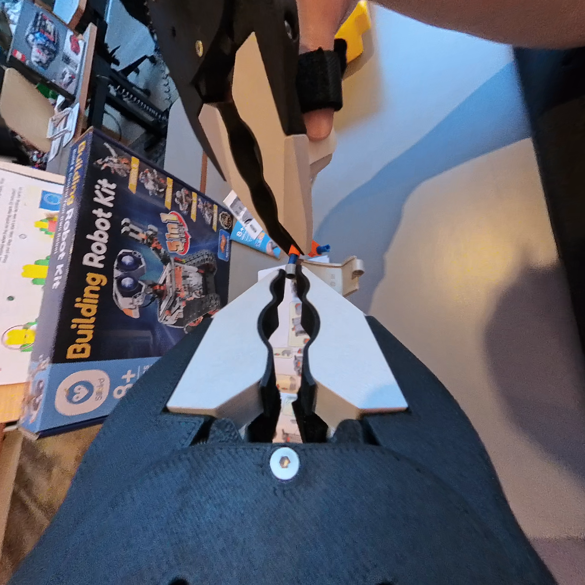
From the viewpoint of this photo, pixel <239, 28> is 10.6 cm away.
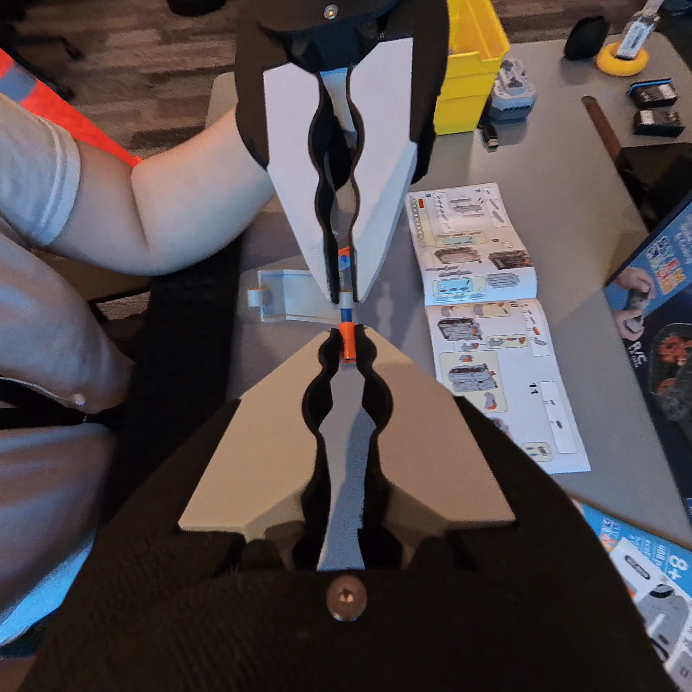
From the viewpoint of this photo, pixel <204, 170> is 31.4 cm away.
